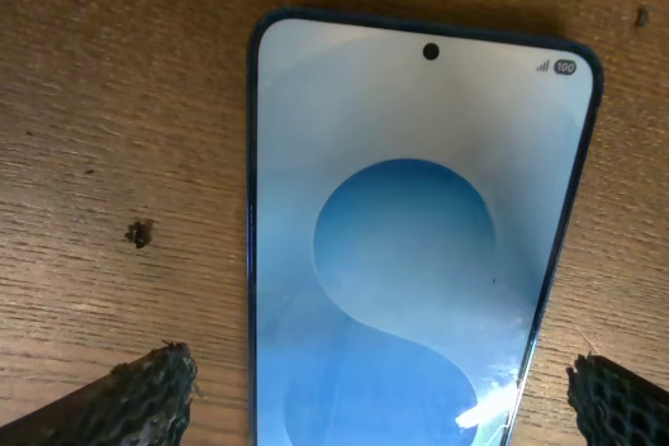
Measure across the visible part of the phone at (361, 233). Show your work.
Actual span ≈ 7.7 cm
Endpoints: (247, 232), (563, 235)
Span in the image = √((563 − 247)² + (235 − 232)²) = 316 px
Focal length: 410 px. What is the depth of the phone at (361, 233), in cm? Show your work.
Depth = focal length × actual span / span in the image = 410 × 7.7 / 316 = 10.0 cm
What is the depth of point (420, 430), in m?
0.12
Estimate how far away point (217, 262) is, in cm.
11.1
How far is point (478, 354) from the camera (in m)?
0.11
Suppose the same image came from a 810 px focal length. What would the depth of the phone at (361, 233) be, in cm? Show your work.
Depth = focal length × actual span / span in the image = 810 × 7.7 / 316 = 19.7 cm
